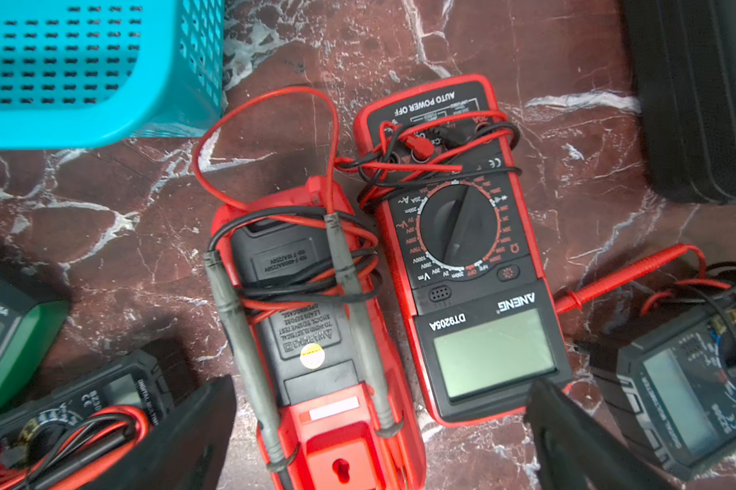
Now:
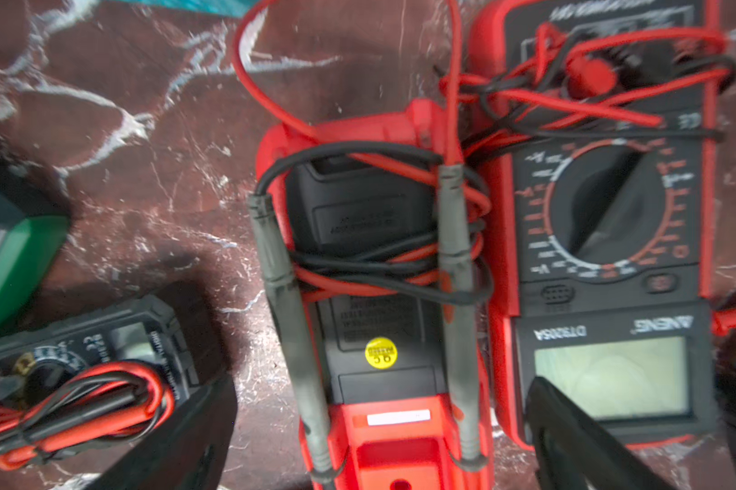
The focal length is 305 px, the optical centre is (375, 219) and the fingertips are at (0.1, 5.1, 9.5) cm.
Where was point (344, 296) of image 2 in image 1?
[279, 315]
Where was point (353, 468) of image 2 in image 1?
[303, 458]
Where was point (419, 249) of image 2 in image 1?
[324, 271]
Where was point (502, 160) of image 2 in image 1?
[383, 205]
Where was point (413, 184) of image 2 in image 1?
[314, 230]
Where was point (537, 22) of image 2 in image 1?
[382, 120]
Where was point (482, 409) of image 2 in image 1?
[394, 388]
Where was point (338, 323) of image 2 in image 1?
[278, 338]
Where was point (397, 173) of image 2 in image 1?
[299, 223]
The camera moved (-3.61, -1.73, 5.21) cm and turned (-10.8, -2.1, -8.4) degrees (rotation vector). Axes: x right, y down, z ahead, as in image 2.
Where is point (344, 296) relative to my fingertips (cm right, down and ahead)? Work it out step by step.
In image 1: (279, 315)
Lens distortion: small
Corrected for the turn = (279, 315) rotated by (10.8, 2.1, 8.4) degrees = (286, 241)
Shift in x = 286 - 344 = -58 px
Pixels from centre = 286 - 375 = -89 px
Depth = (focal length * move right - pixels from centre * move ahead) / shift = (305 * (-3.61) - (-89) * 5.21) / (-58) = (-1101.05 - (-463.69)) / (-58) = -637.36 / (-58) = 11.0 cm
Right of the camera ~ -1.1 cm
Down from the camera ~ 2.6 cm
Offset = (right, down, depth) - fingertips = (-1.1, 2.6, 11.0) - (0.1, 5.1, 9.5) = (-1.2, -2.5, 1.5) cm
Between the fingers? no
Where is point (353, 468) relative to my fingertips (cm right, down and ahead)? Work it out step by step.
In image 1: (303, 458)
Lens distortion: small
Corrected for the turn = (303, 458) rotated by (10.8, 2.1, 8.4) degrees = (296, 365)
Shift in y = 365 - 468 = -103 px
Pixels from centre = 365 - 219 = 146 px
Depth = (focal length * move down - pixels from centre * move ahead) / shift = (305 * (-1.73) - 146 * 5.21) / (-103) = (-527.65 - 760.66) / (-103) = -1288.31 / (-103) = 12.5 cm
Right of the camera ~ -0.9 cm
Down from the camera ~ 9.6 cm
Offset = (right, down, depth) - fingertips = (-0.9, 9.6, 12.5) - (0.1, 5.1, 9.5) = (-1.0, 4.5, 3.0) cm
Between the fingers? no
